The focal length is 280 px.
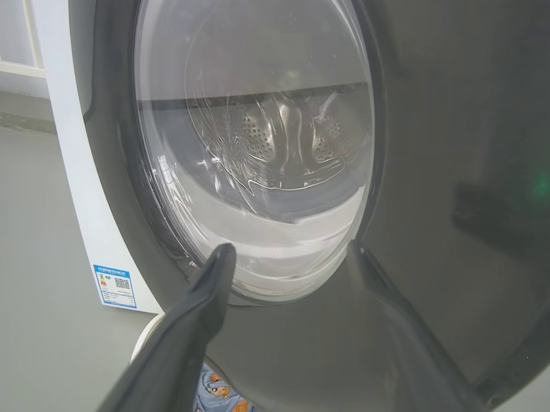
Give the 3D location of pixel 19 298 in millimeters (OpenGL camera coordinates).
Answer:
(-502, -183, -588)

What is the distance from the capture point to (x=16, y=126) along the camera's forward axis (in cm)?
106.3

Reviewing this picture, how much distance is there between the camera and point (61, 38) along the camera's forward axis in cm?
33.5

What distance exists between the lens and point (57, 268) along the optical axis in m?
0.665

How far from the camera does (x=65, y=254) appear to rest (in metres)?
0.698

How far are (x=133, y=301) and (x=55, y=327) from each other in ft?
0.481

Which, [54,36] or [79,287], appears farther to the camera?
[79,287]

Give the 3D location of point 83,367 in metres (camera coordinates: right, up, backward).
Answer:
(-0.321, -0.273, -0.502)

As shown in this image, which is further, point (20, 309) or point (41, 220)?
point (41, 220)

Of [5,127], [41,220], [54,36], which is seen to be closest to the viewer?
[54,36]

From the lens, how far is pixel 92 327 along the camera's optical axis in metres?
0.564

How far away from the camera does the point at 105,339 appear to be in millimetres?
549

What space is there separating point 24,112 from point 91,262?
868 mm

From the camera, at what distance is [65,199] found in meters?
0.858

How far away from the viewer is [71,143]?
40.0 cm

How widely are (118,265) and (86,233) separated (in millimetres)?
74

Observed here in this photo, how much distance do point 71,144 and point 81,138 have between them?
0.021m

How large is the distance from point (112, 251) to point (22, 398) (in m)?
0.253

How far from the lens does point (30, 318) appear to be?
1.833 ft

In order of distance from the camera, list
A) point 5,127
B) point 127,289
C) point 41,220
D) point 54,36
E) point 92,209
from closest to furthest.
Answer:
point 54,36 → point 92,209 → point 127,289 → point 41,220 → point 5,127

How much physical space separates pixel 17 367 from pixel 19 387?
3.9 cm

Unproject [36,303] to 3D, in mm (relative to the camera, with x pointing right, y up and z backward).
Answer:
(-464, -191, -585)

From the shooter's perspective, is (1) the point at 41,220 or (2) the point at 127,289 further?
(1) the point at 41,220
